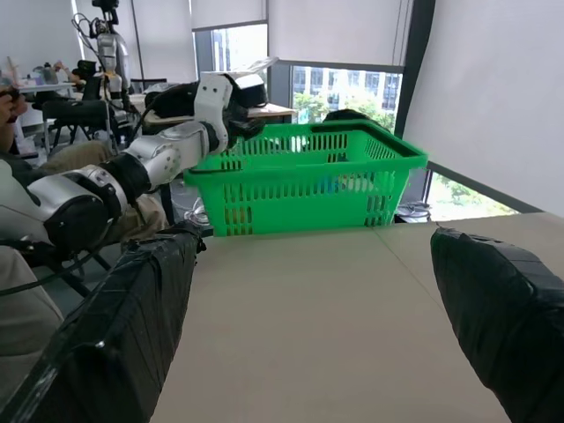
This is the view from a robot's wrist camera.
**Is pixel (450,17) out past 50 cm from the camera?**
yes

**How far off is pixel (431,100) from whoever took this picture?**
That's 103.4 cm.

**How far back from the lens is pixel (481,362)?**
7.7 cm.

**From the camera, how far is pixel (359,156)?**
Its depth is about 76.8 cm.

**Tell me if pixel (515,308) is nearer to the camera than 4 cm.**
no

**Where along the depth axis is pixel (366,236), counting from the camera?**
Pixel (366,236) sits about 56.6 cm away.

